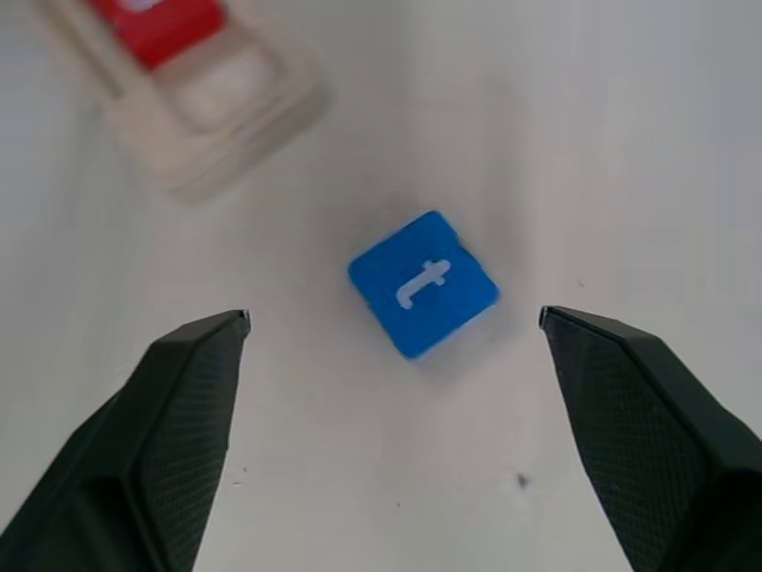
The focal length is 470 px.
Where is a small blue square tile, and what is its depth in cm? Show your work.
Pixel: (422, 283)
Opposite edges: (390, 236), (455, 329)
Apparent size = sqrt((455 - 390)**2 + (329 - 236)**2) = 113 px
True size ~ 3.6 cm
Depth = focal length * true size / apparent size = 470 * 3.6 / 113 = 15.0 cm
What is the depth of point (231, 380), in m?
0.094
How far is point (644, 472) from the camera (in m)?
0.068
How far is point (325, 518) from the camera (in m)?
0.150
